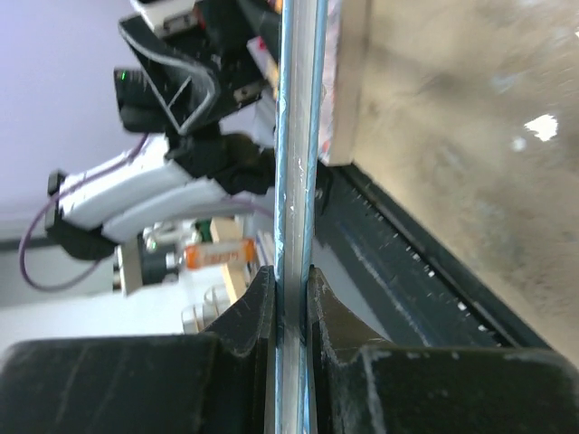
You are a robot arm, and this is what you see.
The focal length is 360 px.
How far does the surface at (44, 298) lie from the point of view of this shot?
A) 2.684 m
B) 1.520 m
A

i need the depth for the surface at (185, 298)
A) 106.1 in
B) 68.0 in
A

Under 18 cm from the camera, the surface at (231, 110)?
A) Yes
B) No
B

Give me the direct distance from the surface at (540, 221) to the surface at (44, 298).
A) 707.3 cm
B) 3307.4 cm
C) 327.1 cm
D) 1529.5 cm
C

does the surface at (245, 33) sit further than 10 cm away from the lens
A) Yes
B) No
A

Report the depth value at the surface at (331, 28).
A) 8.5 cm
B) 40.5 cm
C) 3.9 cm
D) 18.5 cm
B

